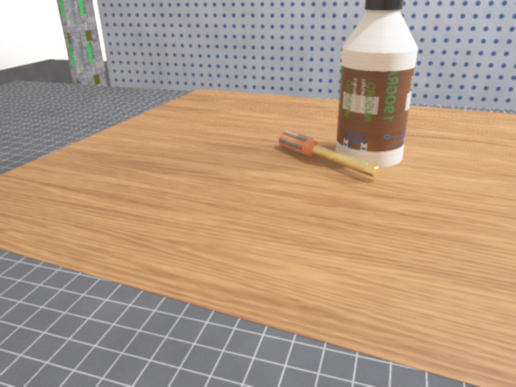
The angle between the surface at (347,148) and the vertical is 1°.
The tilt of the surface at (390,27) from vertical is 33°.
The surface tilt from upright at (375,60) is 0°.
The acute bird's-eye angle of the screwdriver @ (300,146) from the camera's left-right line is 51°.
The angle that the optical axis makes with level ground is 26°.
